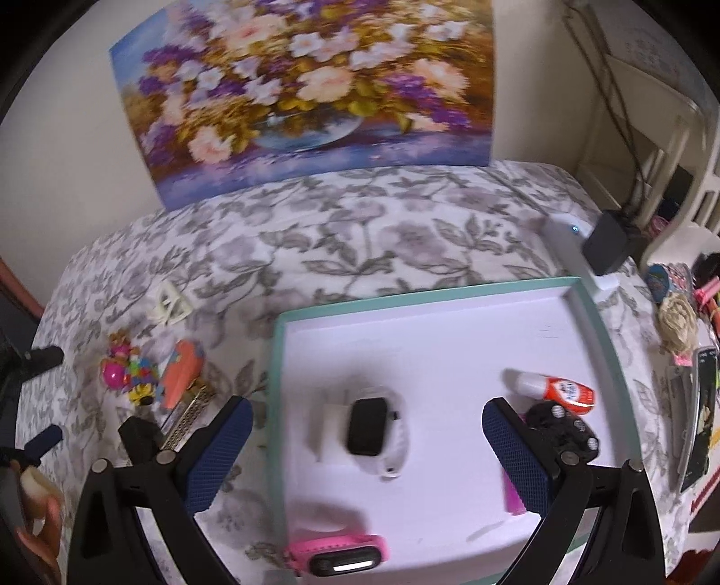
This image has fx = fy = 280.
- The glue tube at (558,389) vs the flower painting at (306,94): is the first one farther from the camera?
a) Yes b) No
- b)
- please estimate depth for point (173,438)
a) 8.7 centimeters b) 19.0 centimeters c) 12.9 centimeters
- b)
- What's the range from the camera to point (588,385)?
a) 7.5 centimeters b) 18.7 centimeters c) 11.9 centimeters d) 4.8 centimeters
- b)
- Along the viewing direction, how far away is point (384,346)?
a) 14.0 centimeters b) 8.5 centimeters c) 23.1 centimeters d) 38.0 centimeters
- c)
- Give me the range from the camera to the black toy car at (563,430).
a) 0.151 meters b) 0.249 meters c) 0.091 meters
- a)
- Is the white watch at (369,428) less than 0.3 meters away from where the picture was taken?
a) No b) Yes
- b)
